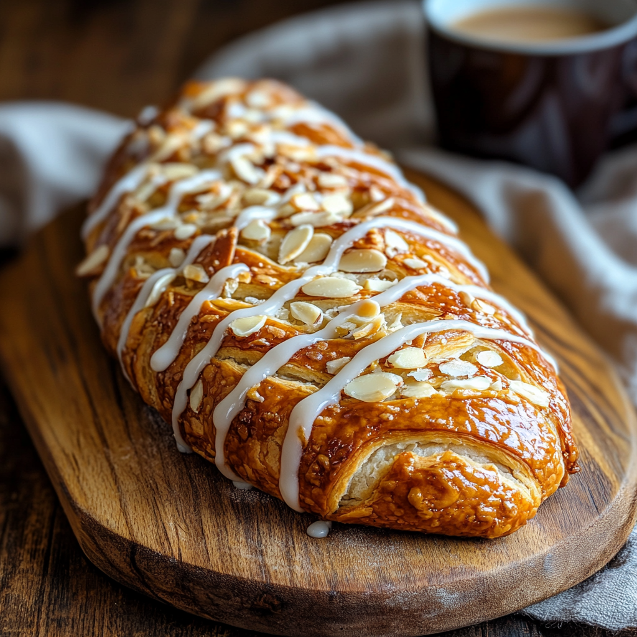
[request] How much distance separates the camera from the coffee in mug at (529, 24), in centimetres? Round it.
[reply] 57 centimetres.
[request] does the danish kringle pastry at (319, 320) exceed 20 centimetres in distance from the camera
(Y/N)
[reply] Y.
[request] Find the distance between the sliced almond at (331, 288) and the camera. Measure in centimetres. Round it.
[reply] 39 centimetres.
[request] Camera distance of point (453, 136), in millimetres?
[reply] 582 millimetres.
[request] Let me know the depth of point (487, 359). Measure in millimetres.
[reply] 380 millimetres.
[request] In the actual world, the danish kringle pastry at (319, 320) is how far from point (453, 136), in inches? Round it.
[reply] 9 inches.
